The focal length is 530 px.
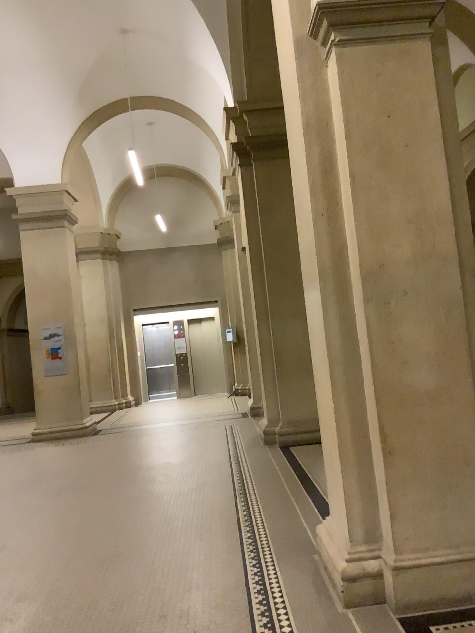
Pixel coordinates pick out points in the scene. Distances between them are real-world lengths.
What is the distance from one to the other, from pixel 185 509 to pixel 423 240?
10.5ft

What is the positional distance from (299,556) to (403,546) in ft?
3.13

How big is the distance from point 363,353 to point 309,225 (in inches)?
31.5

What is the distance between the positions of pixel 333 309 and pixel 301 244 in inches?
16.9

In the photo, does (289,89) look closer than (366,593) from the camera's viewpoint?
No

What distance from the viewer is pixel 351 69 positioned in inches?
114

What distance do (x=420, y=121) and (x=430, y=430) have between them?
1671 millimetres

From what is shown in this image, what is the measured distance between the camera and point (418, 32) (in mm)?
2900

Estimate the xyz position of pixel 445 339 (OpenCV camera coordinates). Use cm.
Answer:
(112, 16, 281)

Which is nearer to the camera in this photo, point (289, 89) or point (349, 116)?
point (349, 116)

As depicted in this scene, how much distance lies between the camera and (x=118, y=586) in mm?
3312

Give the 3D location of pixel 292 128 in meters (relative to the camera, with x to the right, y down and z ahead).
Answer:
(0.34, -1.11, 3.23)

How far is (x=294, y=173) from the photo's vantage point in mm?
3166

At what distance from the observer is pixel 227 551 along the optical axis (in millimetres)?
3680

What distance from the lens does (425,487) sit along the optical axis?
276 centimetres

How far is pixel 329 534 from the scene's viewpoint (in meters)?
3.21

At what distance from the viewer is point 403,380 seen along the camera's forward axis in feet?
9.14

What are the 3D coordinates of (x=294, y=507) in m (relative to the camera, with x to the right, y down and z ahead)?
(0.49, 1.68, 4.47)

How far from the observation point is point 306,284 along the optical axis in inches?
123

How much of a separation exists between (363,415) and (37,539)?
117 inches
